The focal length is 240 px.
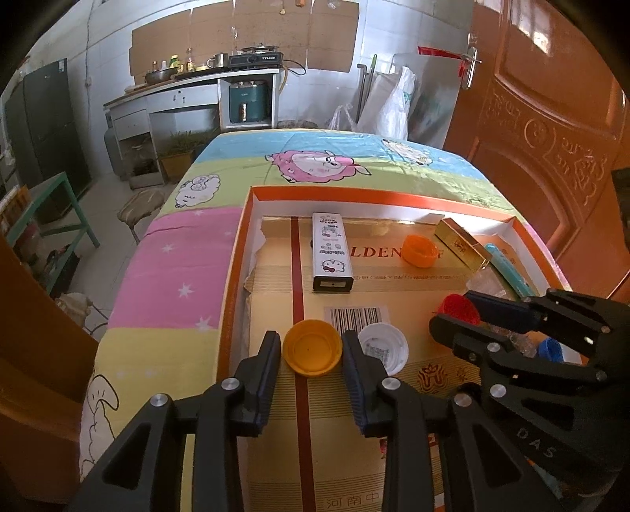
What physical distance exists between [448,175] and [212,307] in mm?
395

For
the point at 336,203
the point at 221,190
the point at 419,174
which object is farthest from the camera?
the point at 419,174

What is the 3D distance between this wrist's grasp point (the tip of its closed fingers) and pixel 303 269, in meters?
0.052

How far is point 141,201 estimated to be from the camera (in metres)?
0.849

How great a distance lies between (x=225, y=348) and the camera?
10.6 centimetres

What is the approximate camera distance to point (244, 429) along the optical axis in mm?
66

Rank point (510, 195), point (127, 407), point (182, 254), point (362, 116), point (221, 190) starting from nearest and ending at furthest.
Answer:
1. point (127, 407)
2. point (182, 254)
3. point (221, 190)
4. point (510, 195)
5. point (362, 116)

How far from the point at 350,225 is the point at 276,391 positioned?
0.148 metres

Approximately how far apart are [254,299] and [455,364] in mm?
134

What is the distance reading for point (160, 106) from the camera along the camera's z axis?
0.987 m

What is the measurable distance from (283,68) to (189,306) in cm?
177.0

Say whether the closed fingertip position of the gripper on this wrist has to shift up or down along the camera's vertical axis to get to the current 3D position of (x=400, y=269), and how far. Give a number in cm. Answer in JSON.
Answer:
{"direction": "up", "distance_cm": 3.9}

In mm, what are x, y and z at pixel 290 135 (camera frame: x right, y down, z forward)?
(-39, -245, 372)

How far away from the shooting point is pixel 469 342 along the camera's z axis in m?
0.103

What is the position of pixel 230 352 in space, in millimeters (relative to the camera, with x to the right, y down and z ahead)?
(-41, 38, 111)

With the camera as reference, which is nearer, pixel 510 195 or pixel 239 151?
pixel 239 151

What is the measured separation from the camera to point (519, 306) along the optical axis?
104 mm

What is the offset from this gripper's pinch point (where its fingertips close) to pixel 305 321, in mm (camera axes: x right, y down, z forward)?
(-4, -11, -9)

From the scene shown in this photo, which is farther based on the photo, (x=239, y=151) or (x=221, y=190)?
(x=239, y=151)

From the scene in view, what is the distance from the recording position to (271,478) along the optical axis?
0.086 meters

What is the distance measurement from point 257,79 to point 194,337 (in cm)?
156.7

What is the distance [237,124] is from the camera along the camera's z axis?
4.143 feet

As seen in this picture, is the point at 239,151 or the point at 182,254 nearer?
the point at 182,254

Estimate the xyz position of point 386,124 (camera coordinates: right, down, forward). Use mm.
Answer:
(388, -793, 1050)

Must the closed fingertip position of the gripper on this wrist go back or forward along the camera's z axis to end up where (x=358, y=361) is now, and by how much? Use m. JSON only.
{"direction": "back", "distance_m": 0.038}

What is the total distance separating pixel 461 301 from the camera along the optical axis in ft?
0.443

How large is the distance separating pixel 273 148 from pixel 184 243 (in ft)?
0.731
